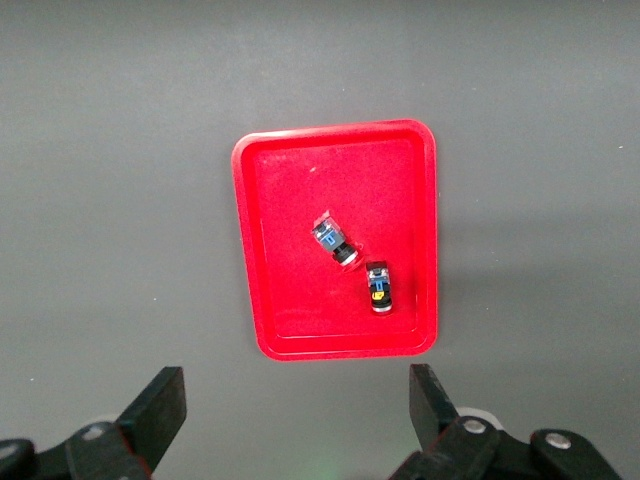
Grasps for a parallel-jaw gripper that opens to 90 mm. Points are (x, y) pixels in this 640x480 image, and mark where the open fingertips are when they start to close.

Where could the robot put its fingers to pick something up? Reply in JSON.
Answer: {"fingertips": [[361, 289], [396, 285]]}

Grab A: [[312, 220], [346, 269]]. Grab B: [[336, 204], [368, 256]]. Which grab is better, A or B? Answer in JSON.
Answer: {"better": "A", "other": "slips"}

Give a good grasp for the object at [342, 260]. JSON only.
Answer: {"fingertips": [[323, 251], [350, 229]]}

